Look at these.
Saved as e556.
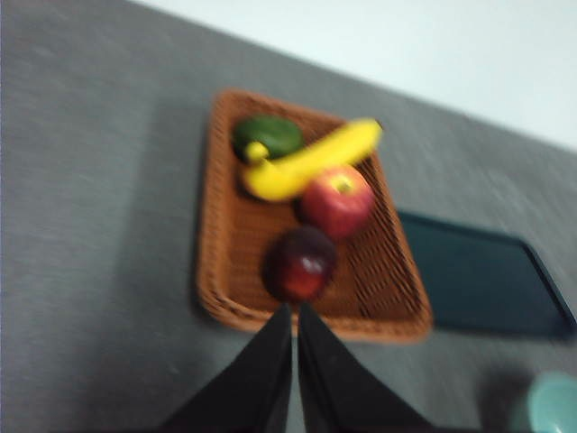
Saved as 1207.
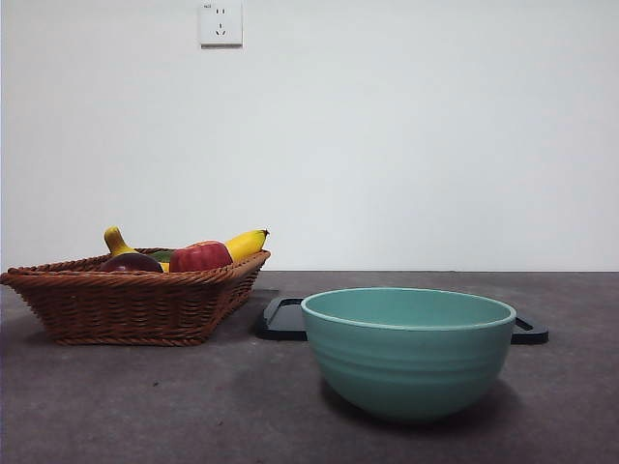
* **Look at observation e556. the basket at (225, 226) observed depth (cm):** 35.3
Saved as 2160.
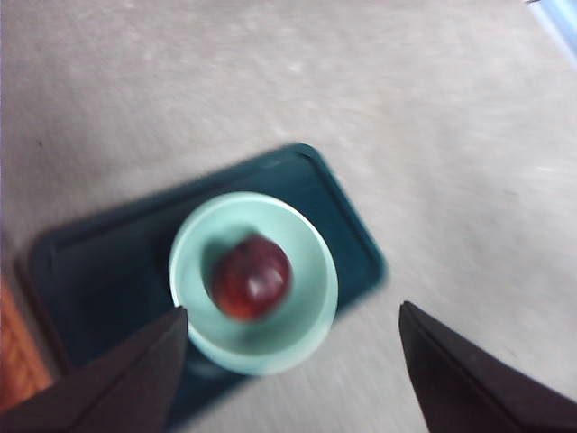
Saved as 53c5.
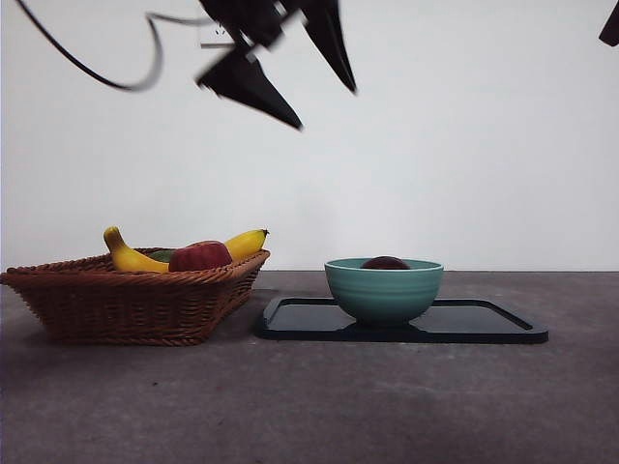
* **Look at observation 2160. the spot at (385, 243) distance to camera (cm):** 41.8
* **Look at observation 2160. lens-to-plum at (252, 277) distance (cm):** 29.3
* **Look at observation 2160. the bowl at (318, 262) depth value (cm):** 32.6
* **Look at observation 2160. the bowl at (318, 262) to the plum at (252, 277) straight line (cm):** 6.0
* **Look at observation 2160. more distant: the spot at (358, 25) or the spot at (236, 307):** spot at (358, 25)
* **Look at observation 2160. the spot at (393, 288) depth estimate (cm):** 40.2
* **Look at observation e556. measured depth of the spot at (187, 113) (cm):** 49.9
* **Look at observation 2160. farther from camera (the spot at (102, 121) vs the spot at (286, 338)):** spot at (102, 121)
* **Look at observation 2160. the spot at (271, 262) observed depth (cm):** 30.0
